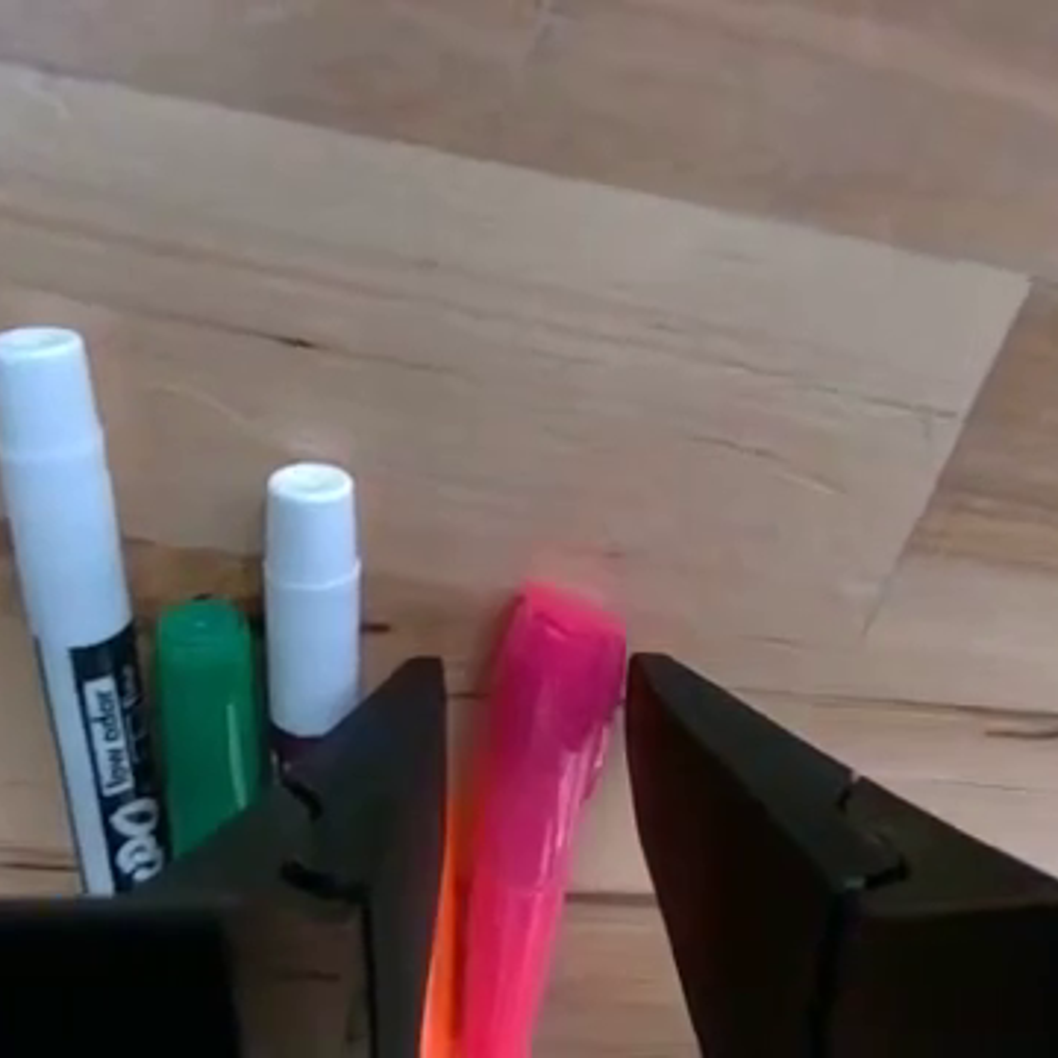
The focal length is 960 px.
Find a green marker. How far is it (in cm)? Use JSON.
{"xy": [207, 645], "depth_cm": 10.1}
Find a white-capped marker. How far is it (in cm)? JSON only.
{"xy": [48, 436], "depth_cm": 9.0}
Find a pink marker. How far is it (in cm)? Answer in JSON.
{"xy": [565, 642], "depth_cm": 10.5}
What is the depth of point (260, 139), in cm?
8.4
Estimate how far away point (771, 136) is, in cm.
8.6
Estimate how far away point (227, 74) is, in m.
0.081
